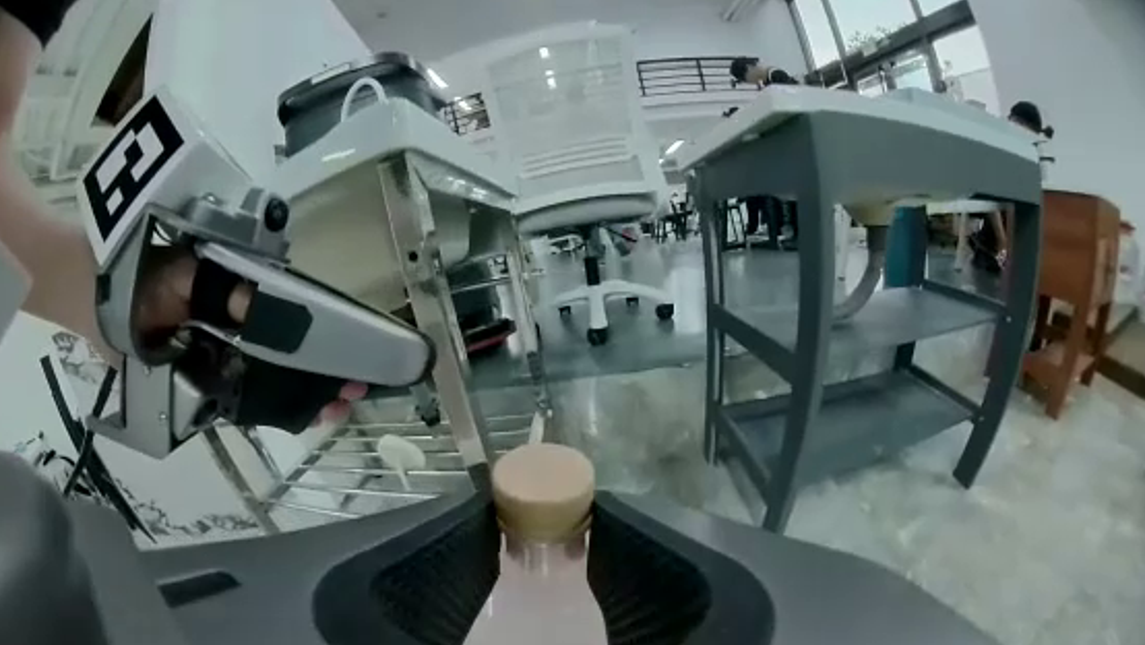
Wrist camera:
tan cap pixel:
(540, 488)
